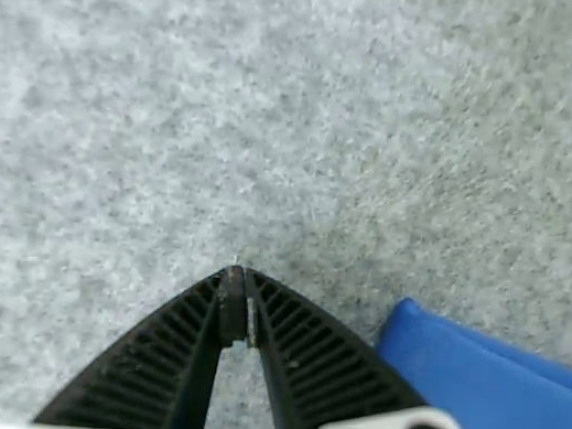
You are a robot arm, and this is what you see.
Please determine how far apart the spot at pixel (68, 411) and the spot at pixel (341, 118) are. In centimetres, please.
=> I get 9.8cm.
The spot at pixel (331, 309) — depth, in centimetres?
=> Roughly 15.5cm.
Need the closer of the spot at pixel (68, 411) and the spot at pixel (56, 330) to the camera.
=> It's the spot at pixel (68, 411).
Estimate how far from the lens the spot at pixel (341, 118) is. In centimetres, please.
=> It's 14.0cm away.
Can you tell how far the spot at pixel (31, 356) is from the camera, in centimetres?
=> The spot at pixel (31, 356) sits about 14.5cm away.
